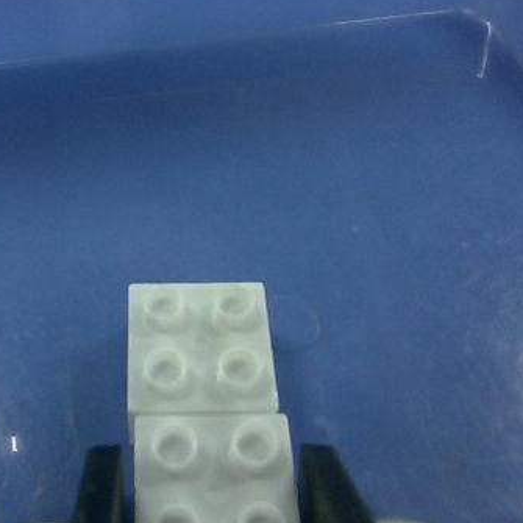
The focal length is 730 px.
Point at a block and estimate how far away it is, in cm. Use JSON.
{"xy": [214, 492], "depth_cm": 14.2}
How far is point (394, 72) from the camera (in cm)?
24.5
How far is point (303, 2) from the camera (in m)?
0.254
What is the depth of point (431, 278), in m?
0.195
